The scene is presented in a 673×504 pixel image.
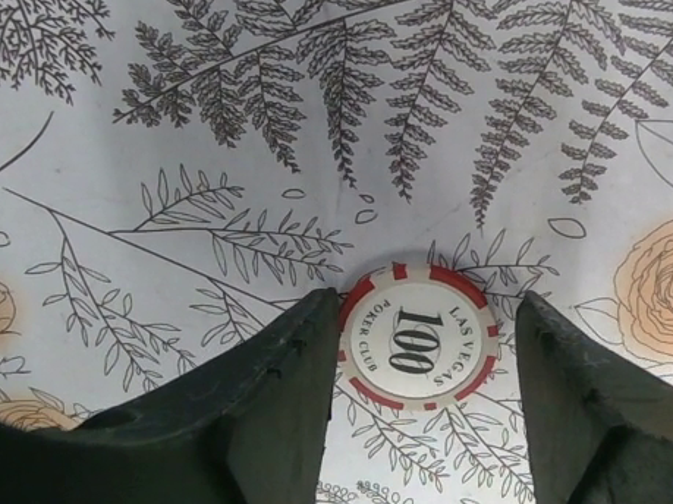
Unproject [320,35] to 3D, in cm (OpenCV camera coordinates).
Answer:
(-0.3, -4.5, 13.0)

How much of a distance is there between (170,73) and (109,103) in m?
0.016

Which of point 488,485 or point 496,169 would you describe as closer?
point 496,169

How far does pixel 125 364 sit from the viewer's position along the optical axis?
0.556 feet

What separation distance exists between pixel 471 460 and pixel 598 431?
0.105 meters

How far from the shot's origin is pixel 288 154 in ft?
0.465

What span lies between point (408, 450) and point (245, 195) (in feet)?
0.263

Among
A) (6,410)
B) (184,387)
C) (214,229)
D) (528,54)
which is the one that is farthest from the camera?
(6,410)

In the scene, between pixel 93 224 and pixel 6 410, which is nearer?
pixel 93 224

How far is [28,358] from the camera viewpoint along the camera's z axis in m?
0.172

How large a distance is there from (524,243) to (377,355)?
46mm

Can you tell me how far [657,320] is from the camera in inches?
5.72

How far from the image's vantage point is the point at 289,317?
0.126 metres

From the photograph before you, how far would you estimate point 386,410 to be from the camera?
16.5cm

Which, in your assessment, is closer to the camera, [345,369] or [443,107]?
[443,107]

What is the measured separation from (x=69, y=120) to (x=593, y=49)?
114 mm

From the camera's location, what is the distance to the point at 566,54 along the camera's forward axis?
124 mm

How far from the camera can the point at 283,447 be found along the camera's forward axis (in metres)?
0.099

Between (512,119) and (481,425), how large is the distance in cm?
8.1

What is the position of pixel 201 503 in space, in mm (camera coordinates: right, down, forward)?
(-13, 25, 67)

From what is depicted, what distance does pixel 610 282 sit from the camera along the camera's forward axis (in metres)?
0.143

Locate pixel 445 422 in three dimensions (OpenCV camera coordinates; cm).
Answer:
(2.9, 4.5, 16.5)

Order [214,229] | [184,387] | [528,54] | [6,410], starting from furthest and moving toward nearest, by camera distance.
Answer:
[6,410] > [214,229] > [528,54] > [184,387]
